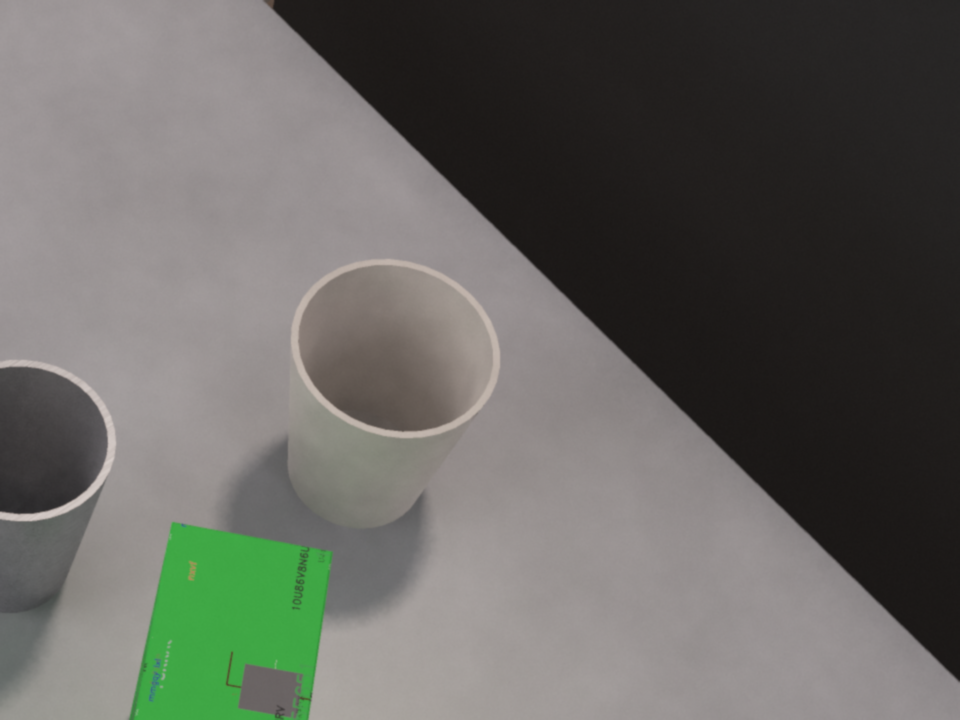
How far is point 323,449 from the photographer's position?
3.318 feet

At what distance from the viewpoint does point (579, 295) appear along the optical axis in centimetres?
141.0

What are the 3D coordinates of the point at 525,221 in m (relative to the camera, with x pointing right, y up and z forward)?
(0.027, 0.081, 1.411)

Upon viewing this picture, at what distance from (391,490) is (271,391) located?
97 millimetres

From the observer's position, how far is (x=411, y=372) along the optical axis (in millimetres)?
1071

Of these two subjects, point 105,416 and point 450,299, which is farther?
point 450,299

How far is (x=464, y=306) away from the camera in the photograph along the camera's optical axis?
1027 millimetres

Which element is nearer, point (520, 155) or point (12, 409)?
point (12, 409)

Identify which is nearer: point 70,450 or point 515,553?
point 70,450

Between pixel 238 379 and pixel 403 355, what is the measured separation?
8.4 cm

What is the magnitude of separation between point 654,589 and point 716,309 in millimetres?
275

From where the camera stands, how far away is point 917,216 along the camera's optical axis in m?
1.165

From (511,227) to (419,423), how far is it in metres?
0.361

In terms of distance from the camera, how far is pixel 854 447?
129.5 cm

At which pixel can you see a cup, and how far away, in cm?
(385, 377), 107.9 cm

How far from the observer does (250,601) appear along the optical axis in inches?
33.46

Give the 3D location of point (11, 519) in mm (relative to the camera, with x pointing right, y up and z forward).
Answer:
(-180, -61, 923)

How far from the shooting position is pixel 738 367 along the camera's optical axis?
1333mm
